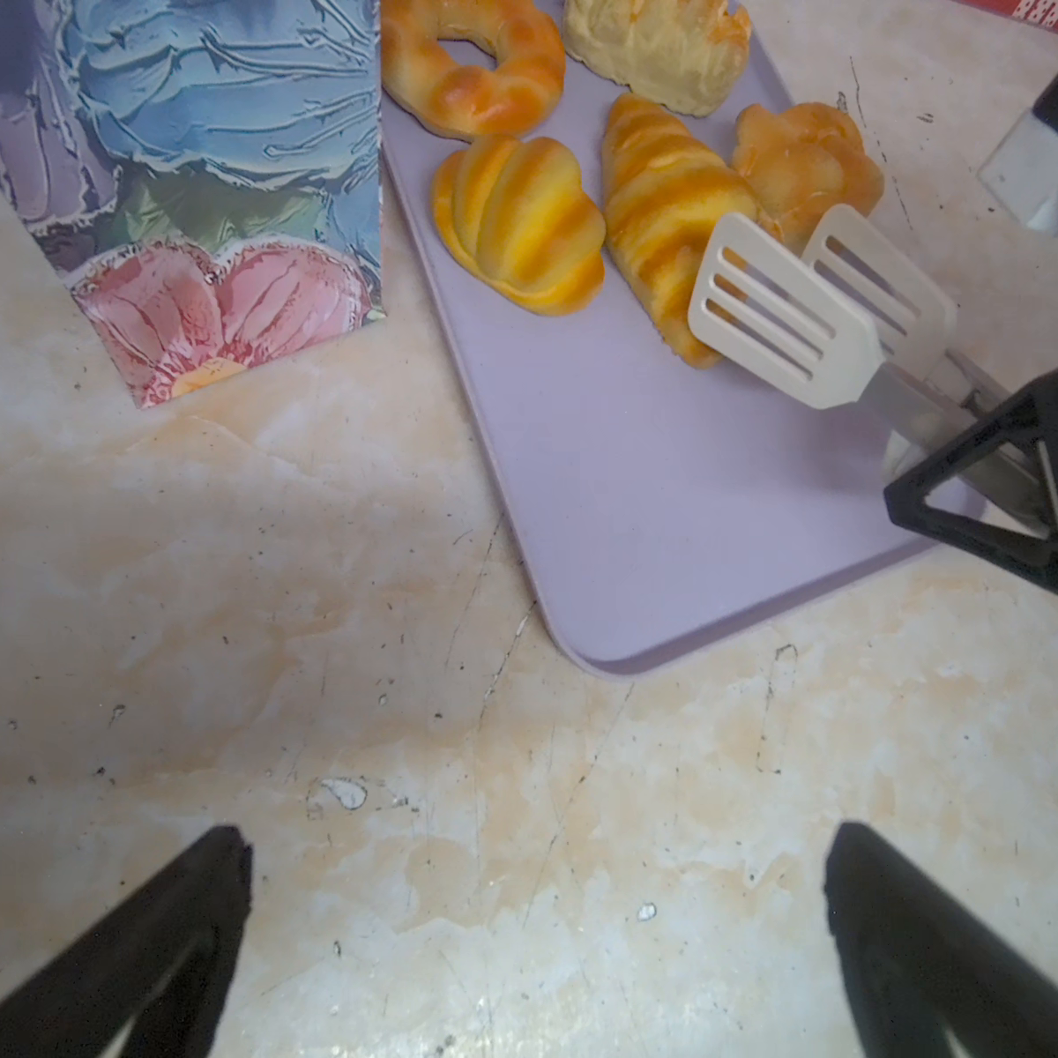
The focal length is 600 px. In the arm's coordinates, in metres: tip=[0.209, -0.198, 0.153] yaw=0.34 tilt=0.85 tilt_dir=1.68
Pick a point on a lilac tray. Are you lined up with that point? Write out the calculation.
Lilac tray: at (691, 497)
Spot straight below the gripper: (437, 803)
Error right in the image ≈ 0.117 m
Error up in the image ≈ 0.126 m
Image right, in the arm's axes = (cos(yaw), sin(yaw)) = (cos(0.34), sin(0.34)) = (0.943, 0.333)
Image up, in the arm's axes = (-sin(yaw), cos(yaw)) = (-0.333, 0.943)
Move = error right × image right + error up × image up = 0.117 × (0.943, 0.333) + 0.126 × (-0.333, 0.943) = (0.068, 0.158) m
New position = tip + move = (0.209, -0.198) + (0.068, 0.158) = (0.277, -0.040) m
Distance to move = √(0.068² + 0.158²) = 0.172 m
Lined up (within 0.02 m)? 0.172 ≥ 0.02, so no
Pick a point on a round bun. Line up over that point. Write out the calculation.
Round bun: at (467, 100)
Spot straight below the gripper: (437, 803)
Error right in the image ≈ -0.003 m
Error up in the image ≈ 0.307 m
Image right, in the arm's axes = (cos(yaw), sin(yaw)) = (cos(0.34), sin(0.34)) = (0.943, 0.333)
Image up, in the arm's axes = (-sin(yaw), cos(yaw)) = (-0.333, 0.943)
Move = error right × image right + error up × image up = -0.003 × (0.943, 0.333) + 0.307 × (-0.333, 0.943) = (-0.105, 0.289) m
New position = tip + move = (0.209, -0.198) + (-0.105, 0.289) = (0.104, 0.091) m
Distance to move = √((-0.105)² + 0.289²) = 0.307 m
Lined up already (within 0.02 m)? 0.307 ≥ 0.02, so no
